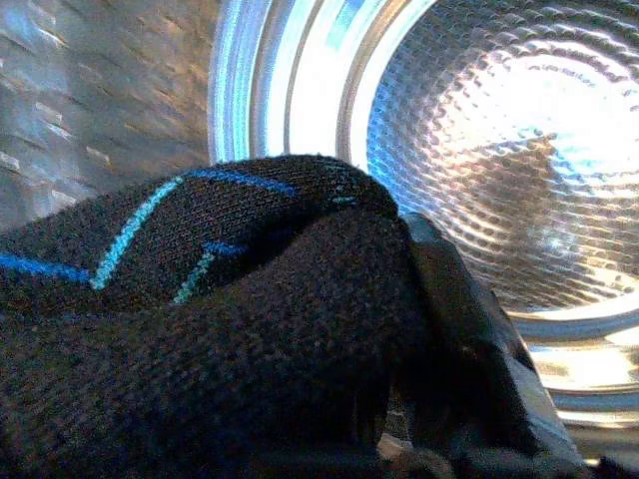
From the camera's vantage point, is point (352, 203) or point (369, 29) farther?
point (369, 29)

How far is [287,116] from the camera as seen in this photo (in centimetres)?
43.5

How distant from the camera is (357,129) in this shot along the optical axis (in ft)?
1.422

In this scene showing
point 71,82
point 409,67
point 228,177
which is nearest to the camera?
point 228,177

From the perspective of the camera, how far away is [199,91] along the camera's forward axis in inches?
16.28

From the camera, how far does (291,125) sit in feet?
1.440

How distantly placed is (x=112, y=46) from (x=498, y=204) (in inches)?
14.47

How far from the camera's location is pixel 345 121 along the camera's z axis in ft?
1.431

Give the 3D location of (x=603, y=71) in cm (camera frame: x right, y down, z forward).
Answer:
(23.2, -13.5, 32.8)

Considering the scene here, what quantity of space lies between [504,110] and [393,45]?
0.127 metres

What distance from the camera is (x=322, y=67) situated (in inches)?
16.70

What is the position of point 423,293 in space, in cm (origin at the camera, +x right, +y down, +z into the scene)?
(1.6, 0.9, 6.0)

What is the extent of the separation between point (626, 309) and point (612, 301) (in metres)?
0.012

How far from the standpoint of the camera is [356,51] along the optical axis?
0.415 m

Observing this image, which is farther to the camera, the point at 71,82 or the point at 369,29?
the point at 369,29

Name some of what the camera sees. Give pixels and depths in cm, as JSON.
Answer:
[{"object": "dark knit garment", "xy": [201, 330], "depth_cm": 5.2}, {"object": "washing machine drum", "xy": [499, 140], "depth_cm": 37.2}]

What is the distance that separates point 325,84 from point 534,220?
0.814ft

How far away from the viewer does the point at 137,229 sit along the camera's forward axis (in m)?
0.063
